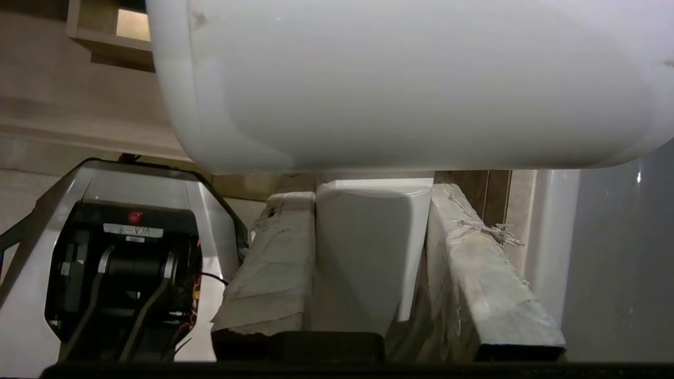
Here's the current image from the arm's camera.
true distance pixel [98, 186] to pixel [103, 18] - 328mm
camera range to pixel [97, 41] - 592mm
pixel [69, 270] camera depth - 719mm
distance from pixel [69, 270] to pixel [191, 321] - 281mm
pixel [98, 186] camera depth - 694mm
more distant of pixel [103, 18] / pixel [191, 321] - pixel [191, 321]
range to pixel [166, 266] - 773mm
